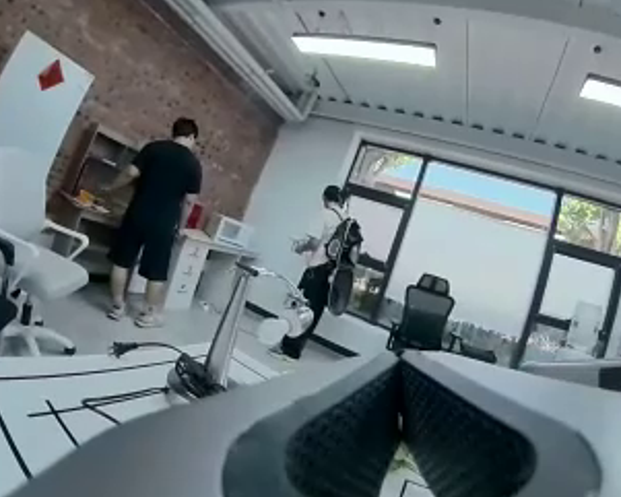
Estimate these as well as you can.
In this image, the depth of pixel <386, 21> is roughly 197 cm.
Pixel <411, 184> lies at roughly 348 cm from the camera.
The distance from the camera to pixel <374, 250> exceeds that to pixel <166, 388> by 314 cm.
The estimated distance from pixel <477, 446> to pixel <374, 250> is 363 cm.
